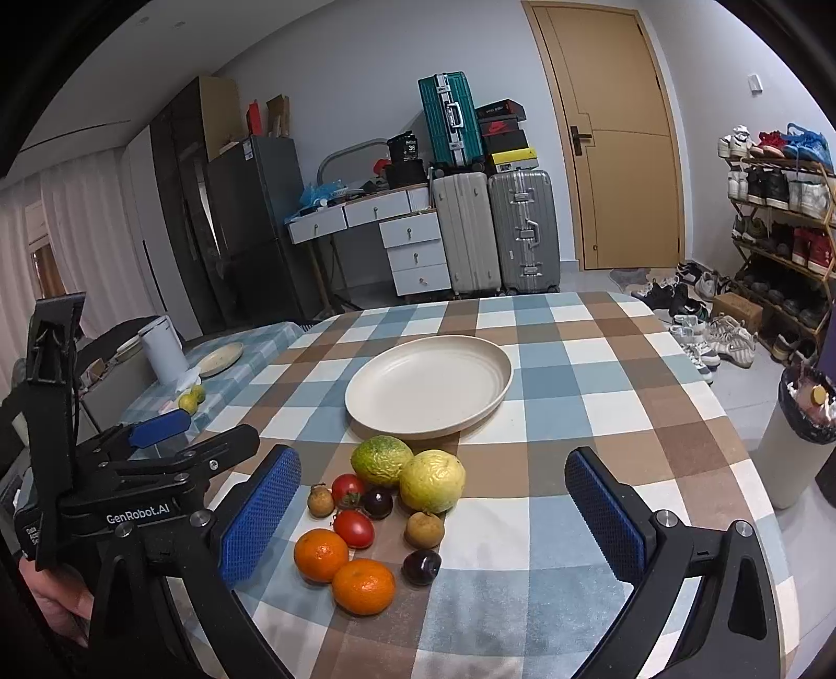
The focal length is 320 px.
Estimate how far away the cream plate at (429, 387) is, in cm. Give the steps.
Actual size ≈ 19.5 cm
Edges: (345, 407), (511, 369)
Apparent size = √((511 − 345)² + (407 − 369)²) = 170 px
Depth = focal length × actual size ÷ apparent size = 320 × 19.5 ÷ 170 = 36.7 cm
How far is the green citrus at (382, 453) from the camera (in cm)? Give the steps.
Actual size ≈ 4.6 cm
Edges: (366, 484), (392, 436)
Apparent size = √((392 − 366)² + (484 − 436)²) = 55 px
Depth = focal length × actual size ÷ apparent size = 320 × 4.6 ÷ 55 = 26.8 cm
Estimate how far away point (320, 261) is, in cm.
217.8
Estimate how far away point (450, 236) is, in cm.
172.2
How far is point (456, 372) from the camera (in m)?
0.409
